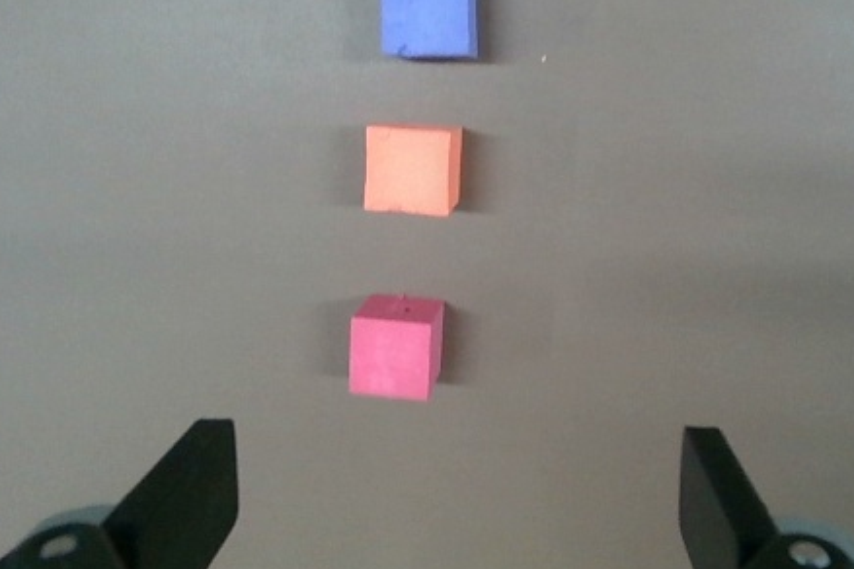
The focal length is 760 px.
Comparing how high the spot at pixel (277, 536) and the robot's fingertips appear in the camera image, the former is lower.
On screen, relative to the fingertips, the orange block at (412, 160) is higher.
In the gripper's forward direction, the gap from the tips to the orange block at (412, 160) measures 37.2 centimeters.
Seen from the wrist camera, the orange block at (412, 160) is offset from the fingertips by 5.7 centimeters to the left.
